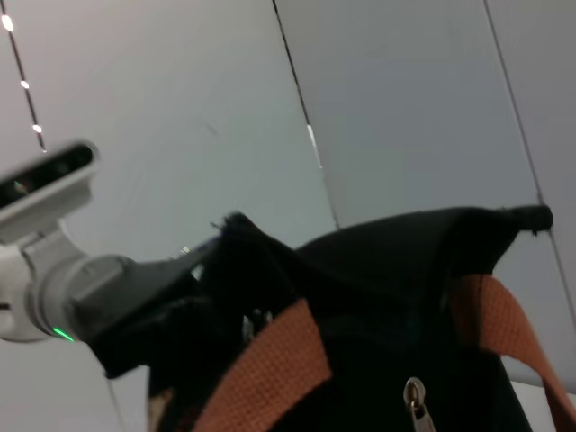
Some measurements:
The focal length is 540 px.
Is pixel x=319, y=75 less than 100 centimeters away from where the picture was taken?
Yes

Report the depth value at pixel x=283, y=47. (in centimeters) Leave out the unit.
90

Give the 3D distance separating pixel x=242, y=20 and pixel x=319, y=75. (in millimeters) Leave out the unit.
161

